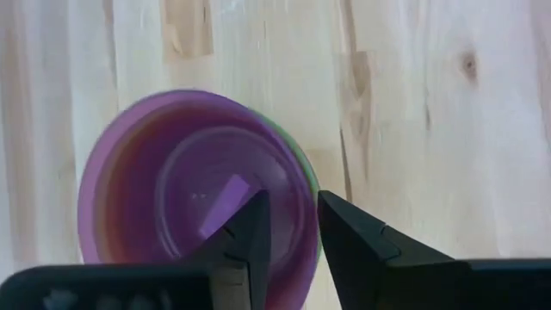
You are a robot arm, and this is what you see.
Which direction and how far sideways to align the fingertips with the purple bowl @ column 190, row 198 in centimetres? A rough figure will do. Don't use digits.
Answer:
five centimetres to the left
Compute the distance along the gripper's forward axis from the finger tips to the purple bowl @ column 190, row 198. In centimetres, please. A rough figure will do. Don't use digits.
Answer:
three centimetres
